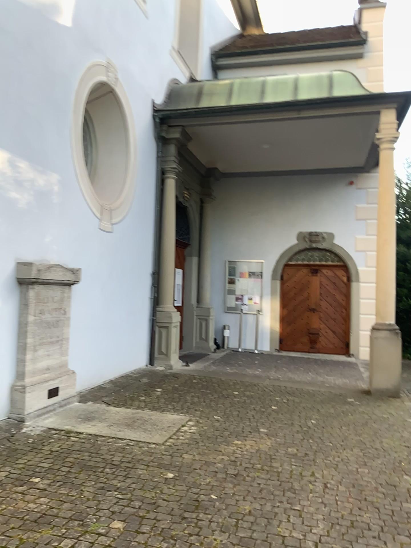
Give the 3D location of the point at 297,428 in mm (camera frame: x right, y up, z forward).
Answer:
(990, -1705, 4840)

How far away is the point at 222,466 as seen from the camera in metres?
3.63

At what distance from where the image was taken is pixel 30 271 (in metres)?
4.84

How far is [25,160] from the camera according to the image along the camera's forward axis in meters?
4.73

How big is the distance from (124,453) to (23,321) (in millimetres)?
1876

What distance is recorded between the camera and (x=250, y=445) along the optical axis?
4.22 metres

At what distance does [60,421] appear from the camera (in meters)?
4.57

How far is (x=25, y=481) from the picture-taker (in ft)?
10.4

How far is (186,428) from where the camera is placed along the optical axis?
4629 millimetres

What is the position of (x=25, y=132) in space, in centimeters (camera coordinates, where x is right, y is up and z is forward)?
(-186, 140, 472)

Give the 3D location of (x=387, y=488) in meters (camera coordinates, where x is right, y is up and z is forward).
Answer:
(1.34, -1.61, 3.32)

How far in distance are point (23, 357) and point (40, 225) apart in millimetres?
1433

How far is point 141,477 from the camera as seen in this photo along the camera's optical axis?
3352mm

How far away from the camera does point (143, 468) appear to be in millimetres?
3521

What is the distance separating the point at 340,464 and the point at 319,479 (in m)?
0.44
